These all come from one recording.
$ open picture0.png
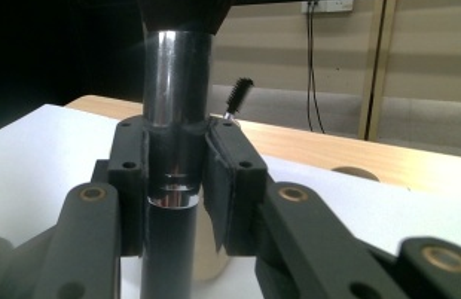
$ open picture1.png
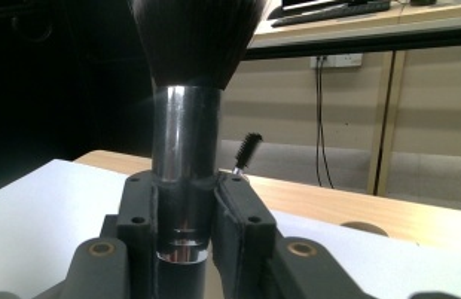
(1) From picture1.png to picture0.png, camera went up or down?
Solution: down
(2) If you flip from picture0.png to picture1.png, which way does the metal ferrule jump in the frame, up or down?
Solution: down
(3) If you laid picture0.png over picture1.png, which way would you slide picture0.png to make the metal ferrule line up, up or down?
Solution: down
